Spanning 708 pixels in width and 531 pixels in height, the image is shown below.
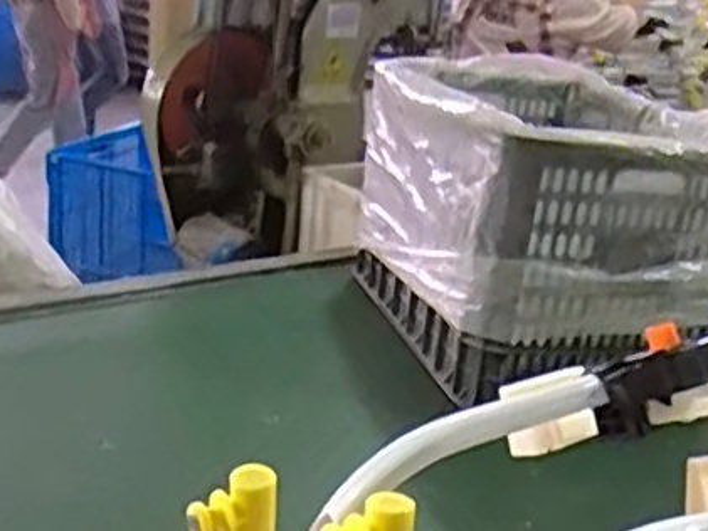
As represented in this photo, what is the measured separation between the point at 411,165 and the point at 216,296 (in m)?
0.384

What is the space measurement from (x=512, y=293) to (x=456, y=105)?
0.873 feet

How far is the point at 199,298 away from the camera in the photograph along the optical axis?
161.1 centimetres

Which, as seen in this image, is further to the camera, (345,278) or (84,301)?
(345,278)

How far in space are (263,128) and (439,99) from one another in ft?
3.523

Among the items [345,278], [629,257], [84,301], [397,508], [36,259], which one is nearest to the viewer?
[397,508]

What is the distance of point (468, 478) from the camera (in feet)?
3.721

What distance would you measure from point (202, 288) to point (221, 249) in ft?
3.104

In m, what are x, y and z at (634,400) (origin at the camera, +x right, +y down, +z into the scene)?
(0.138, 0.066, 0.483)

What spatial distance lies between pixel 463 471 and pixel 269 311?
562 millimetres

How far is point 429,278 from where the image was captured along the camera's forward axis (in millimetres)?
1470

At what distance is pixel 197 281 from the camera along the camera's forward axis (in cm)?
167.9

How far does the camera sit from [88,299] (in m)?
1.537

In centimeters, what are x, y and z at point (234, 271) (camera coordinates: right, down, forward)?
(-21.1, 1.0, 176.3)

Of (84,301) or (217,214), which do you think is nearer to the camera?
(84,301)

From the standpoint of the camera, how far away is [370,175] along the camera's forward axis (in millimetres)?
1785

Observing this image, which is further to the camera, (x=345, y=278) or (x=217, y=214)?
(x=217, y=214)

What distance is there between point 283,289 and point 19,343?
17.53 inches

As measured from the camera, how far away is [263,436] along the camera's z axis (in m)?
1.314

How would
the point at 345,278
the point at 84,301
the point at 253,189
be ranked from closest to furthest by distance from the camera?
the point at 84,301
the point at 345,278
the point at 253,189

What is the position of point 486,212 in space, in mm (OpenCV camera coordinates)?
(174, -69, 1294)

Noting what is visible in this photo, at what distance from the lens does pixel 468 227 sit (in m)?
1.346

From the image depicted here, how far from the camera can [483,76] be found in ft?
5.992
